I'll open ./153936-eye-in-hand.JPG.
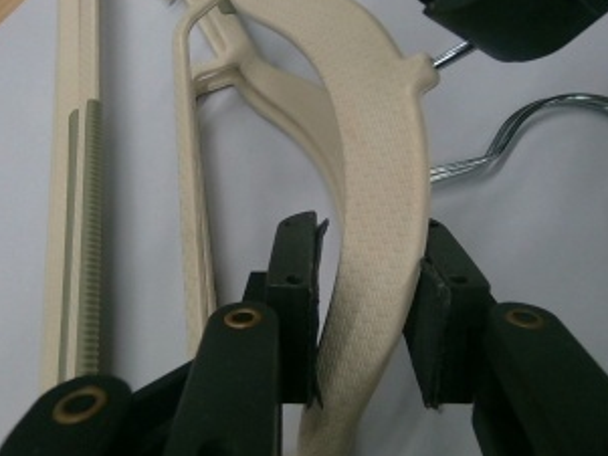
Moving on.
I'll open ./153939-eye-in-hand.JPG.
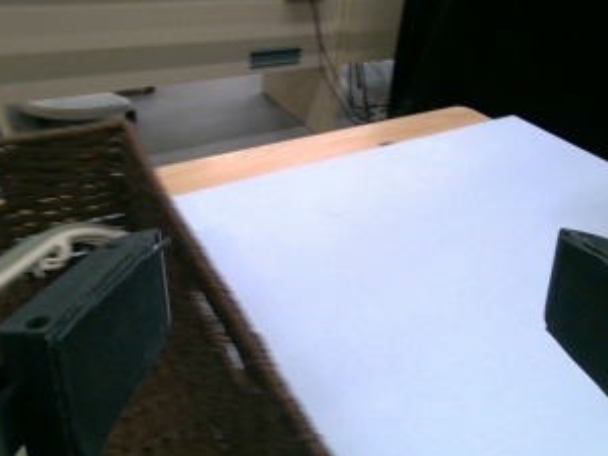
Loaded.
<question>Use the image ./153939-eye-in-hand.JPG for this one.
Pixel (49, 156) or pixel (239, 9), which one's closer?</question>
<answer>pixel (49, 156)</answer>
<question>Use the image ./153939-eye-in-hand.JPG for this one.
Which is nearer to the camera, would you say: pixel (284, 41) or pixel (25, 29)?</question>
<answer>pixel (25, 29)</answer>
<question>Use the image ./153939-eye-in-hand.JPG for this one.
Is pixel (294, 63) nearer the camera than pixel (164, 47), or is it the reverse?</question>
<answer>pixel (164, 47)</answer>
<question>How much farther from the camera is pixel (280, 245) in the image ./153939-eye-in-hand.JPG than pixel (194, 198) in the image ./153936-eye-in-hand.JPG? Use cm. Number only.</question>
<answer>25.4</answer>
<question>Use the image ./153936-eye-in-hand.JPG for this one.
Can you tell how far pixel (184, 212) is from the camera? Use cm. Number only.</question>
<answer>16.1</answer>
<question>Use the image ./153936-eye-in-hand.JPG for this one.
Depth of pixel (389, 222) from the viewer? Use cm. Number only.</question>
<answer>7.6</answer>
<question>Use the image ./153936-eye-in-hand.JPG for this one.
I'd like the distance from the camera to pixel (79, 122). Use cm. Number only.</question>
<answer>19.2</answer>
